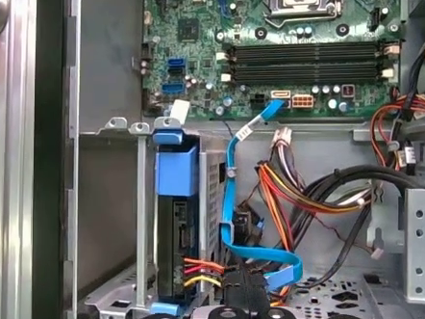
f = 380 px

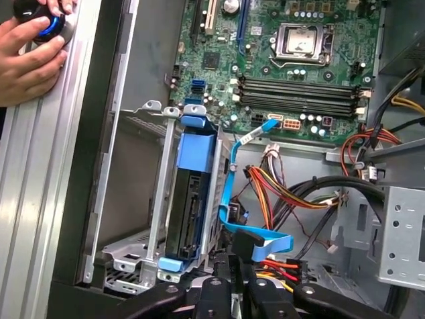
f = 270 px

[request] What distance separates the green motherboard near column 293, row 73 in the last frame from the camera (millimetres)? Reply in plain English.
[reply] Maybe 329 millimetres.
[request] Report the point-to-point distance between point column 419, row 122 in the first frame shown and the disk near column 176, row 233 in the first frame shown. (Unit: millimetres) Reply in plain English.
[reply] Straight line: 203 millimetres.
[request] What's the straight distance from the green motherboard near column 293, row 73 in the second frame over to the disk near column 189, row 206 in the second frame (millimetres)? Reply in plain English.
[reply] Just about 227 millimetres.
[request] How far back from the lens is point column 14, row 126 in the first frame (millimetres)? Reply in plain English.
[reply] The camera is 441 millimetres from point column 14, row 126 in the first frame.
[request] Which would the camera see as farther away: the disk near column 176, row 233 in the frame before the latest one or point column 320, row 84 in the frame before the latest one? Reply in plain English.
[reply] Point column 320, row 84 in the frame before the latest one is the more distant one.
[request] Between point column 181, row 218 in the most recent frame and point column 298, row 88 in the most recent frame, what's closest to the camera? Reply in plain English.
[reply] Point column 181, row 218 in the most recent frame sits closer.
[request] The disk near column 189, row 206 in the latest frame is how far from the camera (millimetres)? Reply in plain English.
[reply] Roughly 198 millimetres.
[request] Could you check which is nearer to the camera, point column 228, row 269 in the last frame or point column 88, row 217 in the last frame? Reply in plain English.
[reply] Point column 228, row 269 in the last frame is closer.
